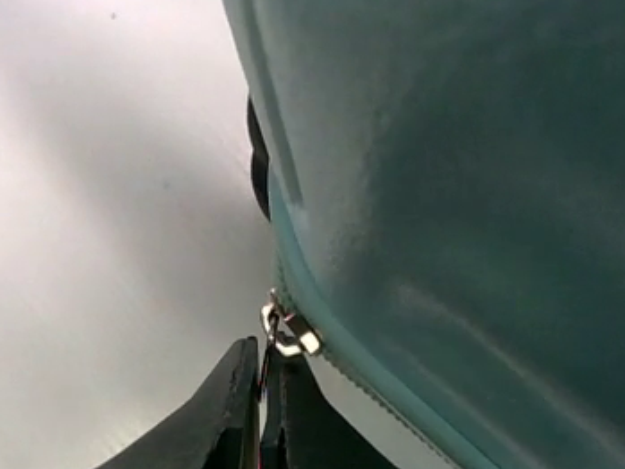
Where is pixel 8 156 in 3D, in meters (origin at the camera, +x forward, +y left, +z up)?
(0.283, 0.123, 0.031)

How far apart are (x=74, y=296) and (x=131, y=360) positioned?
34mm

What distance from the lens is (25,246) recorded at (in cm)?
27.1

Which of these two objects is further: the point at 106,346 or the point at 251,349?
the point at 106,346

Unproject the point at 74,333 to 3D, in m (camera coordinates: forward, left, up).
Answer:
(0.258, 0.088, -0.037)

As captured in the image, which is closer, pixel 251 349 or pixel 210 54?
pixel 251 349

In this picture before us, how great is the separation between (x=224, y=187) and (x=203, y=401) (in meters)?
0.17

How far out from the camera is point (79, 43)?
294mm

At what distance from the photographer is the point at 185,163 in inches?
10.71

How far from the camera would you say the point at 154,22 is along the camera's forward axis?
29.2 centimetres

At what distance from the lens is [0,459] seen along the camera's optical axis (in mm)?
247

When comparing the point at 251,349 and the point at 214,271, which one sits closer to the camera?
the point at 251,349

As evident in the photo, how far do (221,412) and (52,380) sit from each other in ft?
0.58

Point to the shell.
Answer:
[573, 95]

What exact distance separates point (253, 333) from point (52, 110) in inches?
4.97

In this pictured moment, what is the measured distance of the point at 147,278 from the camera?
26.0 cm

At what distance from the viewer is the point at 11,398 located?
0.25m

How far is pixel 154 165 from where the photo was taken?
0.27 m
